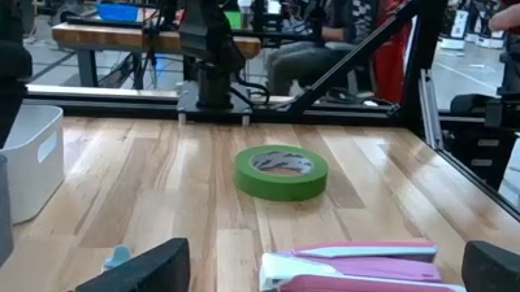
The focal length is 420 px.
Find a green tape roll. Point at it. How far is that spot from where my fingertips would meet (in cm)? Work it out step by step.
Where the fingertips would meet: pixel (333, 268), depth ≈ 11.0 cm
Green tape roll: pixel (281, 173), depth ≈ 54.8 cm
Forward = object depth - fingertip depth = 54.8 - 11.0 = 43.8 cm
Right of the fingertips ≈ -2.7 cm
Down from the fingertips ≈ -4.7 cm
Total distance = √(forward² + right² + down²) = √(43.8² + (-2.7)² + (-4.7)²) = 44.1 cm
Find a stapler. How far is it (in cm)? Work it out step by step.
Position in the image: (356, 279)
Edges: (261, 274), (441, 281)
Span in pixels = √((441 - 261)² + (281 - 274)²) = 180 px
Physical span ≈ 15.2 cm
Distance = focal length × physical span / span in pixels = 420 × 15.2 / 180 = 35.5 cm
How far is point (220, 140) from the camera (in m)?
0.666
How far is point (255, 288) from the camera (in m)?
0.363
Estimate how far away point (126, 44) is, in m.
1.687
